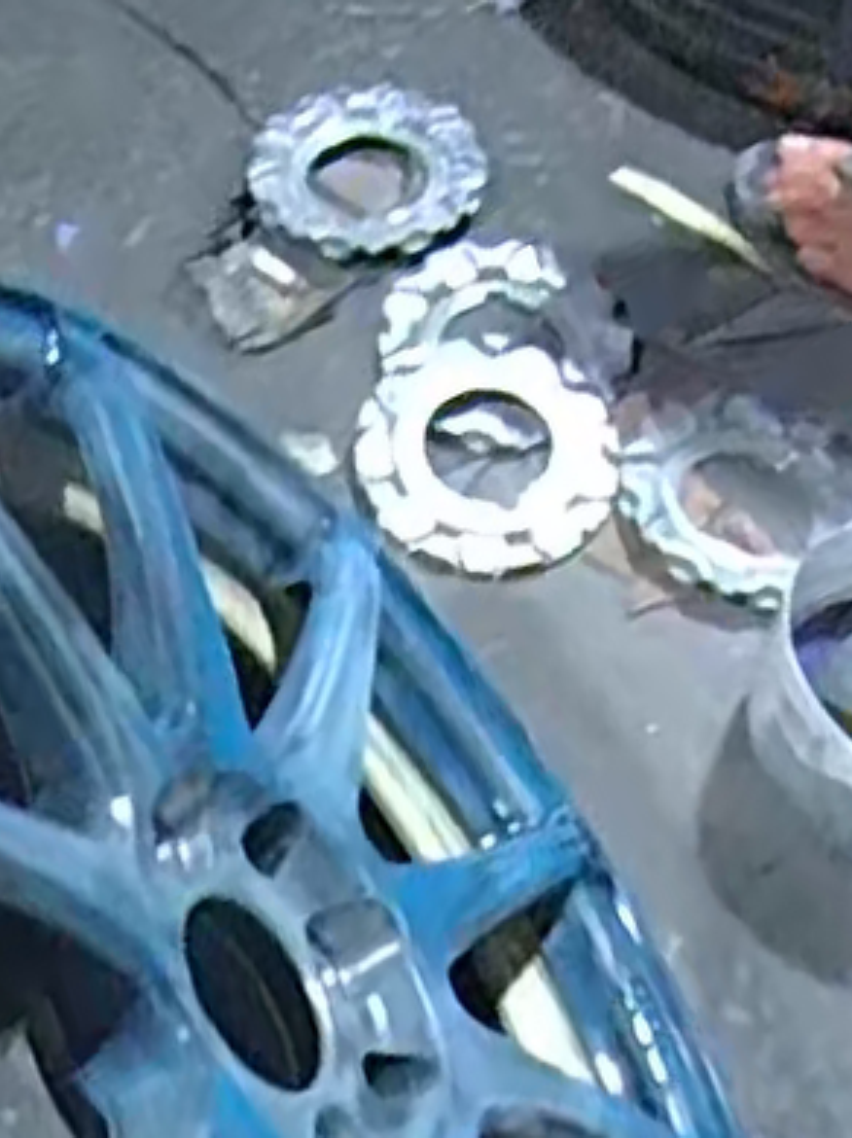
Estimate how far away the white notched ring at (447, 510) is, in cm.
90.1
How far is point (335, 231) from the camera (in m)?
0.995
